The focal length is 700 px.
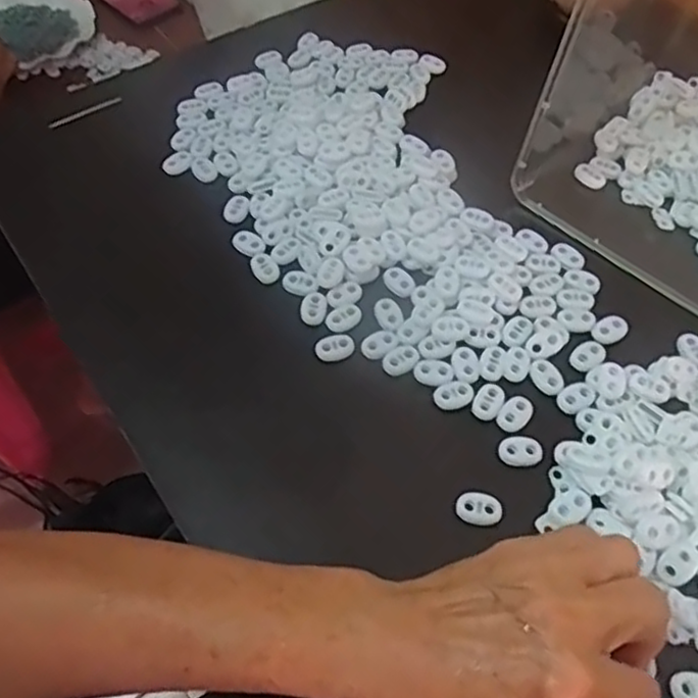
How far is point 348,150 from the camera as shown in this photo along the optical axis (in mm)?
483

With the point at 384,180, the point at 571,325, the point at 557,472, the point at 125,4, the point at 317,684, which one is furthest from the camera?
the point at 125,4

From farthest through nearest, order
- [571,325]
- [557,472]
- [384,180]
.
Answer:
1. [384,180]
2. [571,325]
3. [557,472]

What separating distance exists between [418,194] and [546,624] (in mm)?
291

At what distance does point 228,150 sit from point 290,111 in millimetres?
56

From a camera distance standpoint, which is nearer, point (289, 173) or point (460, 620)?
point (460, 620)

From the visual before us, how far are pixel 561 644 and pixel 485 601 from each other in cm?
3.1

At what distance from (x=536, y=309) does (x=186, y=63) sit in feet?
1.210

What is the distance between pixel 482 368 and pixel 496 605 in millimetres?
157

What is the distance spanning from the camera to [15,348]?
1040 millimetres

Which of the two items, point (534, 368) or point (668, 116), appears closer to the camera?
point (534, 368)

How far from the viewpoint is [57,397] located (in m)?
1.177

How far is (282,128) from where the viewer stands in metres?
0.501

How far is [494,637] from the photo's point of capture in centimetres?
26.8

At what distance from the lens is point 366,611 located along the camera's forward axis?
28.3 cm

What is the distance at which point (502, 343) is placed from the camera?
41.2 centimetres

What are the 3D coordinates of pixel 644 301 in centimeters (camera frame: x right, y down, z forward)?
(18.2, -3.0, 43.1)

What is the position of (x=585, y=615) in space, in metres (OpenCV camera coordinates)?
(0.088, 0.099, 0.268)

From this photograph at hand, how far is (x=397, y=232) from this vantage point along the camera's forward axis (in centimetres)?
44.7

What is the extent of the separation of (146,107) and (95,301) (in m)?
0.244

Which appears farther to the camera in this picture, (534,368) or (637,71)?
(637,71)

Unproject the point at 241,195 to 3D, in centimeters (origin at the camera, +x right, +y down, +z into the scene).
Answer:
(-7.4, -10.5, 47.3)

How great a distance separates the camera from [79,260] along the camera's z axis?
0.686 meters
